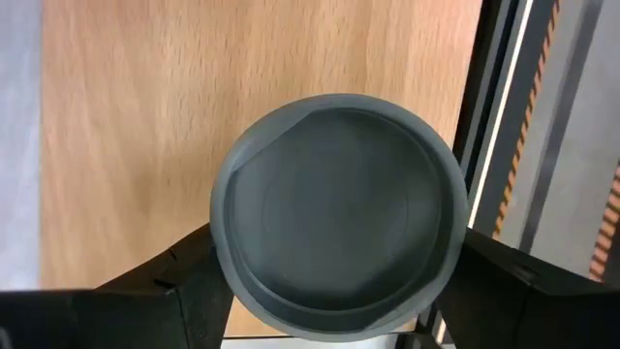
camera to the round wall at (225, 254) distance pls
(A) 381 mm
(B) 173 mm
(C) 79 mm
C
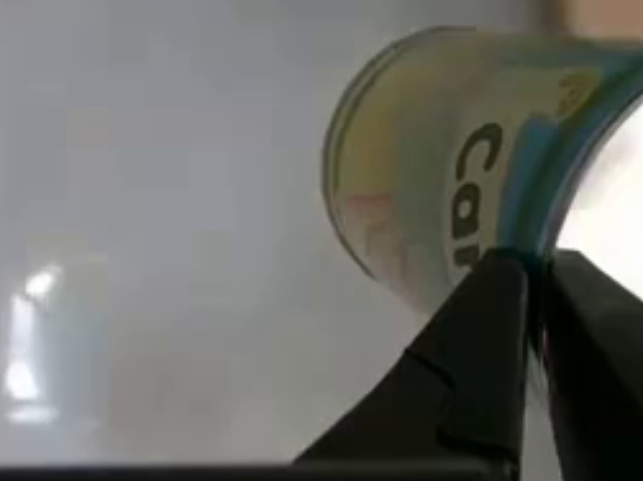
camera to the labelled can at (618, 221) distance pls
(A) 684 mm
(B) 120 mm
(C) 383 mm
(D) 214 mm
B
